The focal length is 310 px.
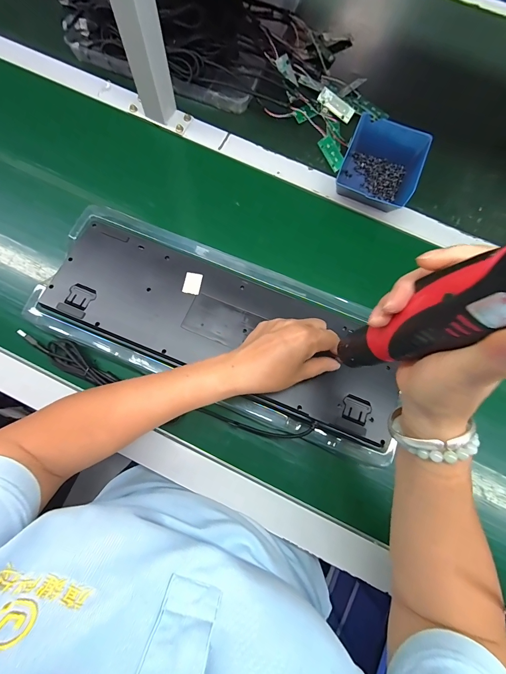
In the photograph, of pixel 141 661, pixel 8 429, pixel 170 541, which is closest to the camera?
pixel 141 661

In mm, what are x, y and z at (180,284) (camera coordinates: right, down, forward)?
(-90, -66, 381)

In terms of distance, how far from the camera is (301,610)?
231mm

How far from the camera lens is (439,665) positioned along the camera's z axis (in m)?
0.211

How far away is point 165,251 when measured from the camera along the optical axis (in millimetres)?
394

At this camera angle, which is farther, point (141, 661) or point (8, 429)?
point (8, 429)

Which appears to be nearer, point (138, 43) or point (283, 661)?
point (283, 661)

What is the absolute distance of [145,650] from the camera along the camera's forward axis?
0.181 metres

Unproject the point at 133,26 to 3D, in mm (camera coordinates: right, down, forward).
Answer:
(-144, -374, 368)

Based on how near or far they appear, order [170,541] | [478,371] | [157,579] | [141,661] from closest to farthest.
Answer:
[478,371]
[141,661]
[157,579]
[170,541]

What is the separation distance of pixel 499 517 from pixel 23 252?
70.5 centimetres

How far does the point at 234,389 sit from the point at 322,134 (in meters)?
0.445

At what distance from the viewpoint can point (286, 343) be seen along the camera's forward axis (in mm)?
292

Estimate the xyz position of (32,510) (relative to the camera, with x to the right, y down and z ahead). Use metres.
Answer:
(-0.173, 0.136, 0.240)

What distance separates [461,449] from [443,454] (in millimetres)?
13

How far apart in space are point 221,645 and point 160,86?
623 millimetres

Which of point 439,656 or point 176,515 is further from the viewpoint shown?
point 176,515

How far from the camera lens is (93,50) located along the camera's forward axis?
50.9cm

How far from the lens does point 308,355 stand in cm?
29.9

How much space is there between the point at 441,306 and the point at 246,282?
0.262m

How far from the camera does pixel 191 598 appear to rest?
211 millimetres

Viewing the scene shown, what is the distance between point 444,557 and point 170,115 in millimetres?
638

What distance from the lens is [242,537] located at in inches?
11.98
